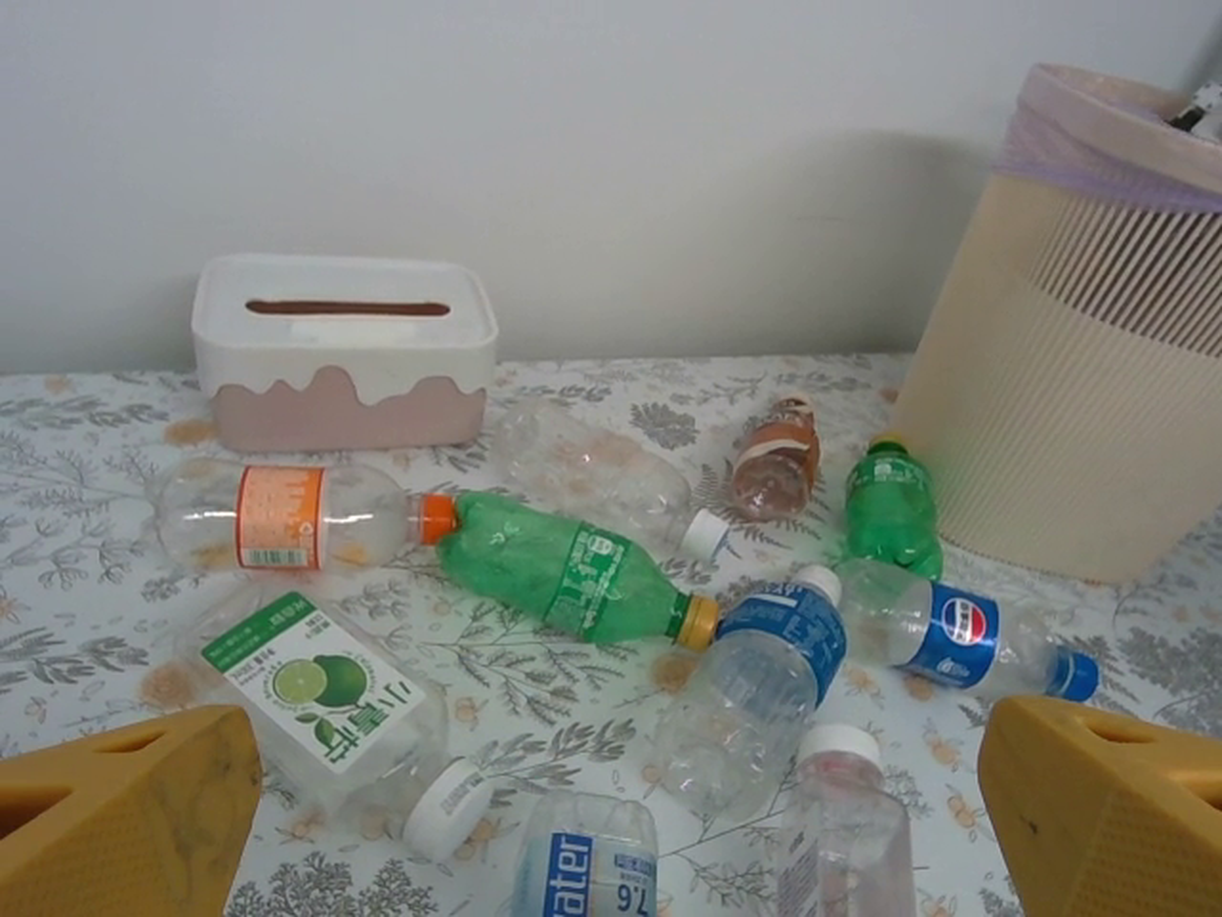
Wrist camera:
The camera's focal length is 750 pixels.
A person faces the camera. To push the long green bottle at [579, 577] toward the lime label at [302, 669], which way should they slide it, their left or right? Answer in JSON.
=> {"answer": "right"}
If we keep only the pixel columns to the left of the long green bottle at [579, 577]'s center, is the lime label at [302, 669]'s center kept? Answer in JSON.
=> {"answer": "yes"}
